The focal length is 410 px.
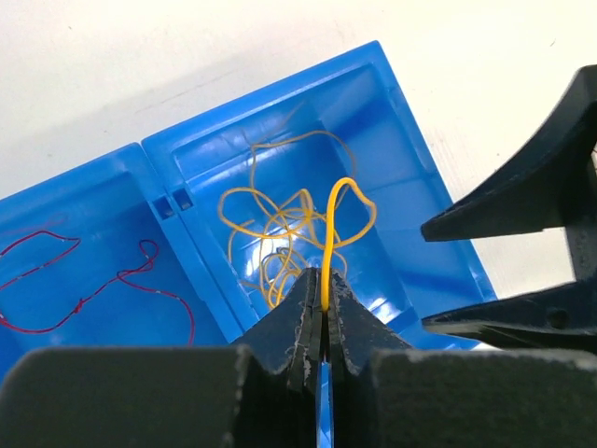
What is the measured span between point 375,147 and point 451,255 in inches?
3.61

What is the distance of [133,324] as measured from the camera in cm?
31.2

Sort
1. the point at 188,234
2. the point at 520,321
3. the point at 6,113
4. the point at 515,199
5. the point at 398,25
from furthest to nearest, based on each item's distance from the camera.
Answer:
the point at 398,25 > the point at 6,113 > the point at 188,234 > the point at 515,199 > the point at 520,321

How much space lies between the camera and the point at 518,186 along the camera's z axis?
185 mm

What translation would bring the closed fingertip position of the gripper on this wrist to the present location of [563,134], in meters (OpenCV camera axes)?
(0.099, -0.056, 0.008)

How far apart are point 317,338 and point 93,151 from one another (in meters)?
0.285

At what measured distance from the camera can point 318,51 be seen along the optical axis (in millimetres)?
354

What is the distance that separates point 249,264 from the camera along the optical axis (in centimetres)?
33.2

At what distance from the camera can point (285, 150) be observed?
34.1 centimetres

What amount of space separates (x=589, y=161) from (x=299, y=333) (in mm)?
161

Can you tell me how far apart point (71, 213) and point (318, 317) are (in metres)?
0.191

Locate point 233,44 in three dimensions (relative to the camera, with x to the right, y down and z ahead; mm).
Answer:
(-53, -148, 339)

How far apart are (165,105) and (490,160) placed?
0.994ft

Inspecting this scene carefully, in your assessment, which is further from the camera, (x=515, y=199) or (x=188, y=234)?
(x=188, y=234)

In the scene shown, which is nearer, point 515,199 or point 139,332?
point 515,199

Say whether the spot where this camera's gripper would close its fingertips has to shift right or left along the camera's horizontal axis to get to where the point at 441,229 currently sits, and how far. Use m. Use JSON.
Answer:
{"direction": "right", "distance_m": 0.072}

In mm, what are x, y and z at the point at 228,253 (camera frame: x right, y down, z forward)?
(-55, 23, 327)

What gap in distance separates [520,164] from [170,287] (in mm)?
256

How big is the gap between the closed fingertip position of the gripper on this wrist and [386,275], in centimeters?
22.2

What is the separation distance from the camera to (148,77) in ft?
1.062

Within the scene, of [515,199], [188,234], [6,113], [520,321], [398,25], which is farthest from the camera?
[398,25]

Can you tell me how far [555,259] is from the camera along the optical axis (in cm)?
40.4

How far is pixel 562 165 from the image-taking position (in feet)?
0.554

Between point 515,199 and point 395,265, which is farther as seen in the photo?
point 395,265

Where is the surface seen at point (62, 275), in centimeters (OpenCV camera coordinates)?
(-16.8, 3.7, 30.1)

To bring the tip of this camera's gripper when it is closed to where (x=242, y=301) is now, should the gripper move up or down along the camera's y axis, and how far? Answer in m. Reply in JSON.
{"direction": "down", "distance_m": 0.022}

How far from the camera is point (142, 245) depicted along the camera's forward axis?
314mm
